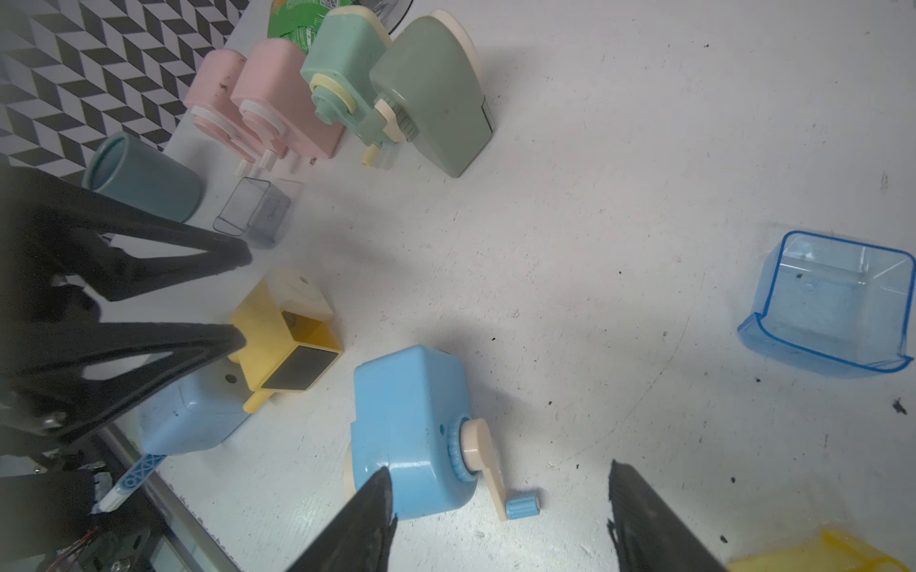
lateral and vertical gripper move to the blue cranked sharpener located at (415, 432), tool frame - left: 3.4 cm / down: 4.7 cm
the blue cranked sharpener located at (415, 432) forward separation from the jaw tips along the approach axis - 5.6 cm
